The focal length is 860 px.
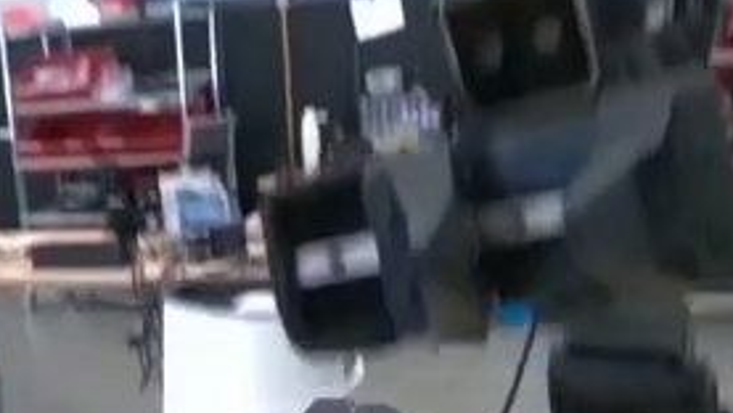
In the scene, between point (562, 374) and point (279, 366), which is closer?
point (279, 366)

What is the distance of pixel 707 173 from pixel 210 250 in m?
1.97

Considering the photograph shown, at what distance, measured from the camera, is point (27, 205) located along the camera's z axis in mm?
4990

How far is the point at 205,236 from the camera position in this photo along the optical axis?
2207 millimetres

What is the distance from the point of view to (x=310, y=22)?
4.88 m

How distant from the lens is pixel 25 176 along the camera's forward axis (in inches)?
196.21

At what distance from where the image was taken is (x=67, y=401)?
339.8 cm

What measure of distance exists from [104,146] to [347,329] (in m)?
4.90

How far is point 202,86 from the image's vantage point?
16.183 ft

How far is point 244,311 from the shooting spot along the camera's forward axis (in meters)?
0.45

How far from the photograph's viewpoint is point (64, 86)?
495.5 cm

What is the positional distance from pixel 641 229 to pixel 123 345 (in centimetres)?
421.1

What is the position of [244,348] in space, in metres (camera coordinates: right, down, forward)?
(-0.064, 0.074, 0.437)

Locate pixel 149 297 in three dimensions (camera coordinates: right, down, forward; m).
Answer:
(-0.530, 0.222, 2.035)

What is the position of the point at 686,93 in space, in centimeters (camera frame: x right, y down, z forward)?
(8.6, -3.0, 24.6)

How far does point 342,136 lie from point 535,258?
447.8 cm

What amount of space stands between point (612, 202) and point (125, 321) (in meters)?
4.70

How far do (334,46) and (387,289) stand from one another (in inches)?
183.80

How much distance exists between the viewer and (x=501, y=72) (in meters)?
0.29
